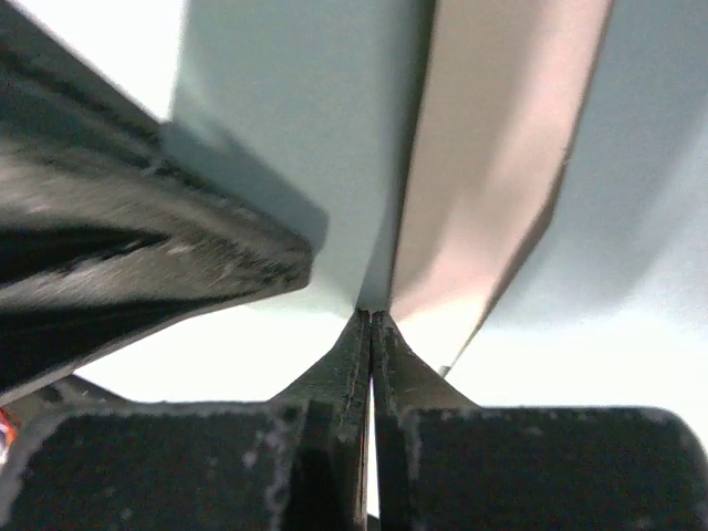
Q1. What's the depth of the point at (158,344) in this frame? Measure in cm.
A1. 24.0 cm

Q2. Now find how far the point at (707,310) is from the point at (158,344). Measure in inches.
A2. 8.9 in

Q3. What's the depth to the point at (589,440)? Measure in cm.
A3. 3.2 cm

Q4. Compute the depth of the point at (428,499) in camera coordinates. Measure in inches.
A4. 1.2 in

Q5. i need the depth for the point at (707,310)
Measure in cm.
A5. 11.8 cm

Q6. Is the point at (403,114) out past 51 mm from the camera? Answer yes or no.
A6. yes

